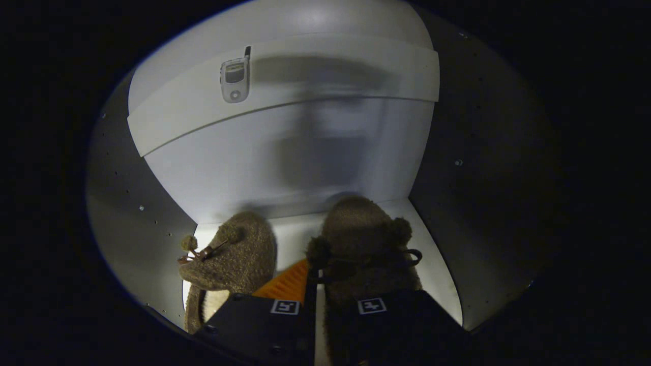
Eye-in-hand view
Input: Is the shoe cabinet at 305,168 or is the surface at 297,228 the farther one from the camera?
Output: the surface at 297,228
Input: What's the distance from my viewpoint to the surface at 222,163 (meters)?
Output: roughly 0.143 m
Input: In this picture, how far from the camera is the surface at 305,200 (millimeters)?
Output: roughly 199 mm
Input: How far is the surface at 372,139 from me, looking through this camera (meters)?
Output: roughly 0.147 m
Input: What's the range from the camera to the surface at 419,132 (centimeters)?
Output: roughly 14.4 cm
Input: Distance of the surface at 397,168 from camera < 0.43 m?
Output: yes
